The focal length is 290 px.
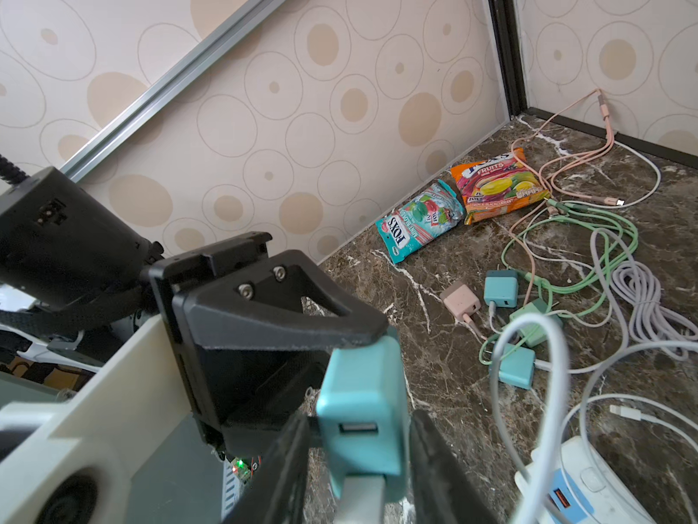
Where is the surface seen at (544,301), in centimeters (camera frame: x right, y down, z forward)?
(24.7, 4.6, 36.3)

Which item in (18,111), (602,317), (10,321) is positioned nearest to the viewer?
(10,321)

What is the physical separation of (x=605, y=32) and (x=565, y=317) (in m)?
0.415

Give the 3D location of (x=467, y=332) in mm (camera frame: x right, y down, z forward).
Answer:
(172, 96, 421)

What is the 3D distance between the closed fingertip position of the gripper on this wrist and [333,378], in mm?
15

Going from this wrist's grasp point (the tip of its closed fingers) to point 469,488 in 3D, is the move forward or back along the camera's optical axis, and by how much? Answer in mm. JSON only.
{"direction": "back", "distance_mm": 32}

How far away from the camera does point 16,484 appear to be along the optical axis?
0.081 meters

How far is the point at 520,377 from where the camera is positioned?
33.0cm

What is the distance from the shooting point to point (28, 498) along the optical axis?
0.080 m

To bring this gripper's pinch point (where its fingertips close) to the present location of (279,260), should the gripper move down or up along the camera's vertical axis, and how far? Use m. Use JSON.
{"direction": "up", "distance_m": 0.050}

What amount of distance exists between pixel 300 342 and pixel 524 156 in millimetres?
577

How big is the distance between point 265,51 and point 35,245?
1.634 ft

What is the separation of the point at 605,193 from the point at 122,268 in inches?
22.98

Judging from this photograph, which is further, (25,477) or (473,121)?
(473,121)

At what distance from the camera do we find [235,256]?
157mm

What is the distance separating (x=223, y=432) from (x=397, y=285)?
0.427m

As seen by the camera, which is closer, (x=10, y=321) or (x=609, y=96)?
(x=10, y=321)

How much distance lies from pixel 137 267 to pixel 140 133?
1.562 feet

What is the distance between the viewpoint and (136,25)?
0.454 m

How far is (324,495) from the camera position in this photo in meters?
0.402

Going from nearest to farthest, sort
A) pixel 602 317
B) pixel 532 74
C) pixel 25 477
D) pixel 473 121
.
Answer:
pixel 25 477 < pixel 602 317 < pixel 532 74 < pixel 473 121

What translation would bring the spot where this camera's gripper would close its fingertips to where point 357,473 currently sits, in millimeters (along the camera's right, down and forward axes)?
(1, 13, -1)

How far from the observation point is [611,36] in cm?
42.6

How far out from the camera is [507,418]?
339 mm

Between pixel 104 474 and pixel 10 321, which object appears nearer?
pixel 104 474

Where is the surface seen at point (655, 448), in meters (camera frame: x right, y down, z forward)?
(0.286, 0.162, 0.265)

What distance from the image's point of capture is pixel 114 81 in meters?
0.482
